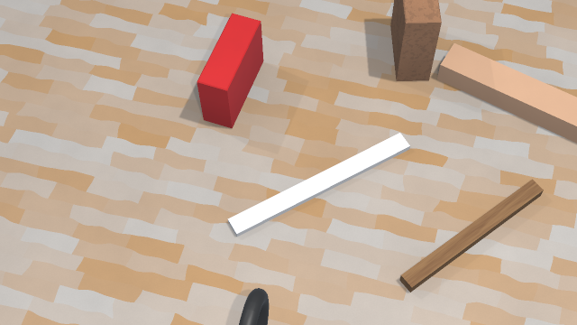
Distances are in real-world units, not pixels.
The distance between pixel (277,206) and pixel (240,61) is 108 millimeters.
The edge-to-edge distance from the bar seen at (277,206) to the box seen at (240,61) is 69 millimeters.
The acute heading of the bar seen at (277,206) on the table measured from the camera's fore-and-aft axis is 62 degrees.
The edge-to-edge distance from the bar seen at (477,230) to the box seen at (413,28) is 114 millimeters.
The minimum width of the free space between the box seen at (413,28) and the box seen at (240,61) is 104 millimeters.
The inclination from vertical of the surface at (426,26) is 2 degrees.
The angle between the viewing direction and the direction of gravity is 31 degrees.
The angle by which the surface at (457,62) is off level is 0 degrees.
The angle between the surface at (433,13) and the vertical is 90 degrees.
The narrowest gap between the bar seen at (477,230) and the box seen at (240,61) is 172 millimeters.
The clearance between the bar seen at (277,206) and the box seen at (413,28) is 50 millimeters.
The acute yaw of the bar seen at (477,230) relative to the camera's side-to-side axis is 37 degrees.
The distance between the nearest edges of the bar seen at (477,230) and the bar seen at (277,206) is 76 millimeters.
